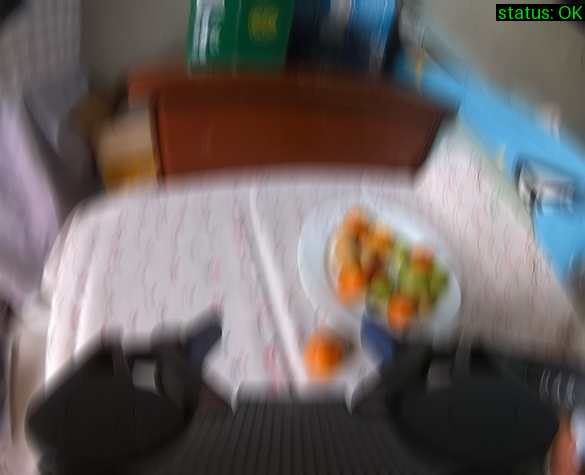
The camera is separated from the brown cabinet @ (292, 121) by 33.1 centimetres.
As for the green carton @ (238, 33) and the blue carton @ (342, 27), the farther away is the blue carton.
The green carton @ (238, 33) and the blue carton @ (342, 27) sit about 32.5 centimetres from each other.
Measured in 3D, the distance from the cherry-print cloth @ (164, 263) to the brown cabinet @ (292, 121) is 23.9 centimetres.
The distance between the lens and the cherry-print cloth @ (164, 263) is 27.0 centimetres.
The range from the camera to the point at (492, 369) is 6.1 centimetres.
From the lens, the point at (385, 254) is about 30.3 centimetres away.
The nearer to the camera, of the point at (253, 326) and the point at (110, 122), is the point at (253, 326).
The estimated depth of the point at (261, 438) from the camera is 4.7 centimetres.
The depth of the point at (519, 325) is 26.6 centimetres.
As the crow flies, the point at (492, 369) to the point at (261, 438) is 7.0 centimetres.
